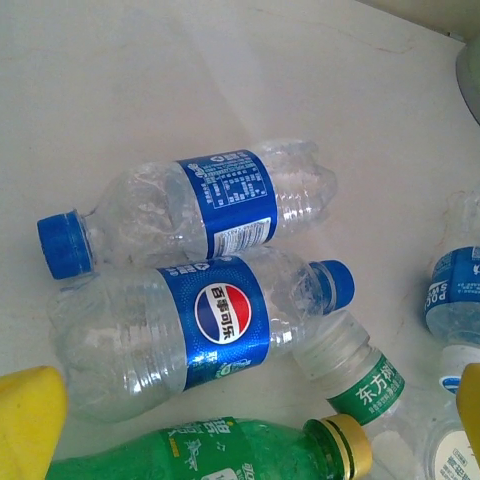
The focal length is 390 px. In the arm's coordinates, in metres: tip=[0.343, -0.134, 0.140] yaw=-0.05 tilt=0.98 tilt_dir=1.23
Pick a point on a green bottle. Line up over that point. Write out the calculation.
Green bottle: pixel (223, 450)
Where the gripper would land: (161, 413)
Offset right in the image ≈ 0.016 m
Offset up in the image ≈ -0.016 m
Image right, in the arm's axes = (cos(yaw), sin(yaw)) = (cos(-0.05), sin(-0.05)) = (0.999, -0.050)
Image up, in the arm's axes = (-sin(yaw), cos(yaw)) = (0.050, 0.999)
Move = offset right × image right + offset up × image up = 0.016 × (0.999, -0.050) + (-0.016) × (0.050, 0.999) = (0.015, -0.017) m
Goal = tip + move = (0.343, -0.134) + (0.015, -0.017) = (0.358, -0.151) m
Distance to move = √(0.015² + (-0.017)²) = 0.023 m
Lined up before moving (within 0.02 m)? 0.023 ≥ 0.02, so no
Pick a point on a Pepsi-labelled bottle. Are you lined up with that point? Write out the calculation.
Pepsi-labelled bottle: pixel (193, 325)
Where the gripper would land: (161, 413)
Offset right in the image ≈ -0.001 m
Offset up in the image ≈ 0.031 m
Image right, in the arm's axes = (cos(yaw), sin(yaw)) = (cos(-0.05), sin(-0.05)) = (0.999, -0.050)
Image up, in the arm's axes = (-sin(yaw), cos(yaw)) = (0.050, 0.999)
Move = offset right × image right + offset up × image up = -0.001 × (0.999, -0.050) + 0.031 × (0.050, 0.999) = (0.001, 0.031) m
Goal = tip + move = (0.343, -0.134) + (0.001, 0.031) = (0.344, -0.103) m
Distance to move = √(0.001² + 0.031²) = 0.031 m
Lined up (within 0.02 m)? 0.031 ≥ 0.02, so no
